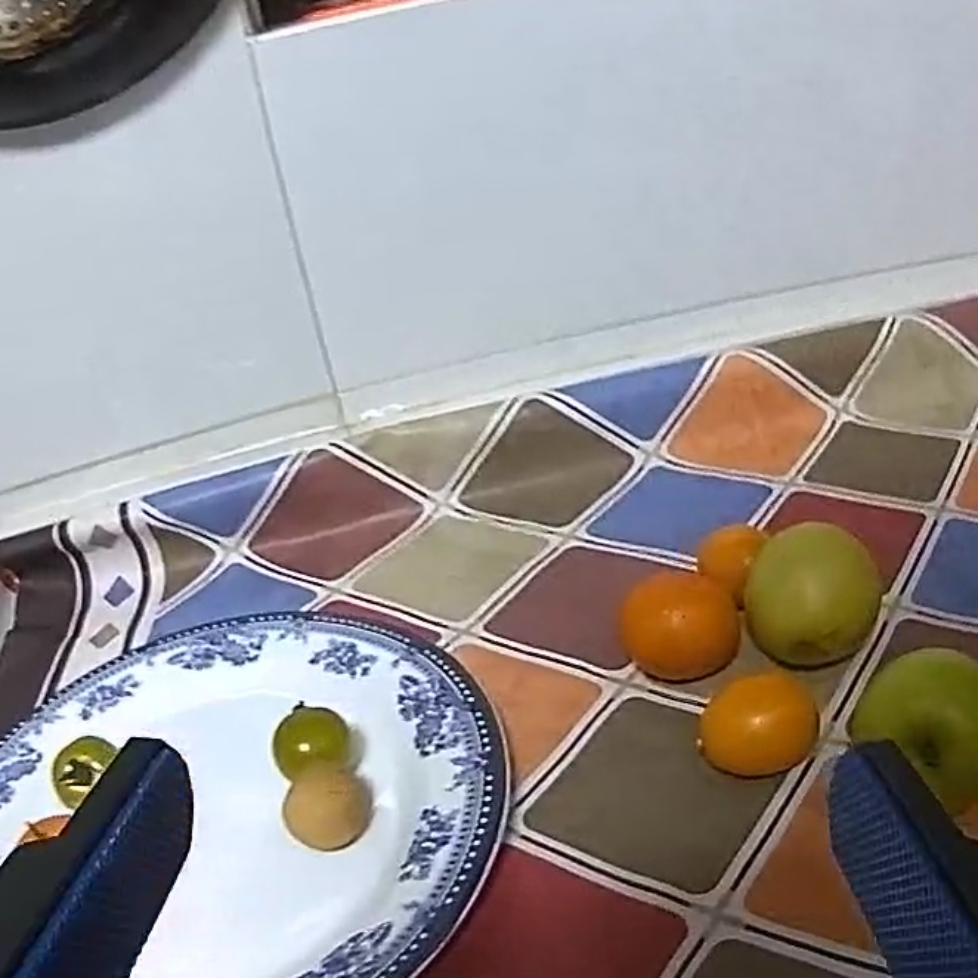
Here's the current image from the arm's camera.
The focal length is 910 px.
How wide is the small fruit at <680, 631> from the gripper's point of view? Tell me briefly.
The small fruit at <680, 631> is approximately 4.2 centimeters in width.

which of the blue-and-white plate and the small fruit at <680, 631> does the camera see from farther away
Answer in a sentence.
Between the blue-and-white plate and the small fruit at <680, 631>, the greater distance from the camera belongs to the small fruit.

